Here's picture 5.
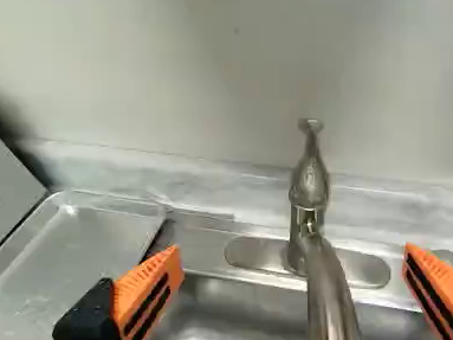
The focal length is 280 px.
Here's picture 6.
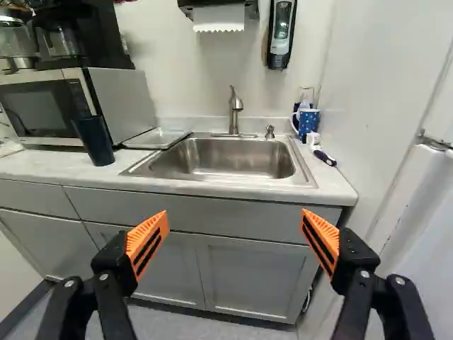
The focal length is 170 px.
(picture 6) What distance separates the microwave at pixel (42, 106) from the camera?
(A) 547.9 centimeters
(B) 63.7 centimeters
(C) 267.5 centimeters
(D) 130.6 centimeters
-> B
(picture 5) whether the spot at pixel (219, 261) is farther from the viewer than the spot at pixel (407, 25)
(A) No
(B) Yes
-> B
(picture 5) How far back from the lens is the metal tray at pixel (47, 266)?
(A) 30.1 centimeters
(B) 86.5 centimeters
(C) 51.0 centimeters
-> C
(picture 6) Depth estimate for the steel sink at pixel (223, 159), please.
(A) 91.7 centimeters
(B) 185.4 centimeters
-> A
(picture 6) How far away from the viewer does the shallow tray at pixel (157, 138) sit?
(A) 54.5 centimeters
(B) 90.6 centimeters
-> B
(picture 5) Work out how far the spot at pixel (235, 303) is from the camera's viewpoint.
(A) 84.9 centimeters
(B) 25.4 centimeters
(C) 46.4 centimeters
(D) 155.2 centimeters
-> C
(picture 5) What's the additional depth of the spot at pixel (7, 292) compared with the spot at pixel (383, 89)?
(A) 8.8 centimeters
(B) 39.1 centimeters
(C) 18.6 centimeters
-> C
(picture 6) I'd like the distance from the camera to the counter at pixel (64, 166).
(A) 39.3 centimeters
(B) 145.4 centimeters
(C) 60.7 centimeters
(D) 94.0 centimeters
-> C
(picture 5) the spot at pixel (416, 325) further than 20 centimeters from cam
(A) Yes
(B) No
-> A
